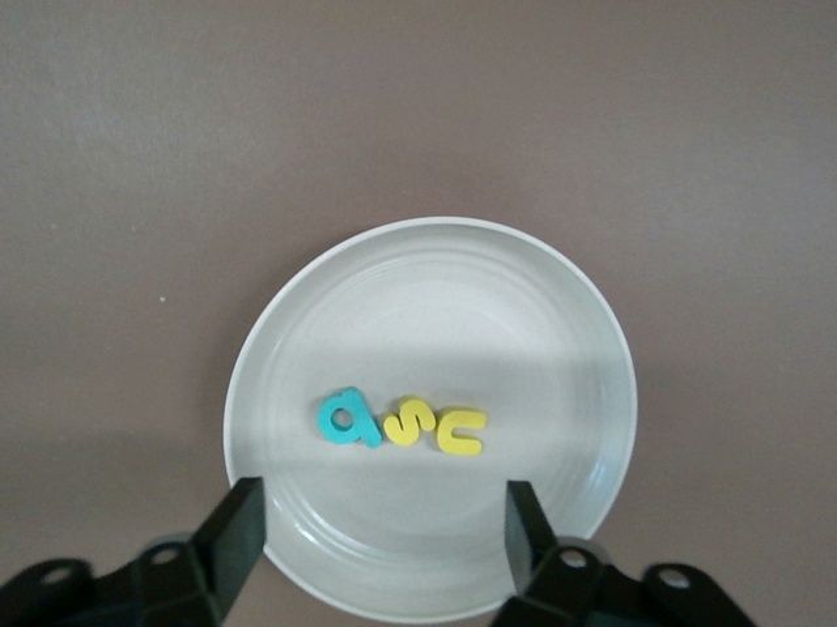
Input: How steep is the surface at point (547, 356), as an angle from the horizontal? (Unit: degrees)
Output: 11
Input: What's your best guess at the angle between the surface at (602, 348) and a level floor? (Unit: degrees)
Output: 42
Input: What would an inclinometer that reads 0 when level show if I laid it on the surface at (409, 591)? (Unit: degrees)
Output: 29
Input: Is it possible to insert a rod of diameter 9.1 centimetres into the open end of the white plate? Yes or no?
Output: Yes
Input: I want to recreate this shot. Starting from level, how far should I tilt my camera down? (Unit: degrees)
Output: 78
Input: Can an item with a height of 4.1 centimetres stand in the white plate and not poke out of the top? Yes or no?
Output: No
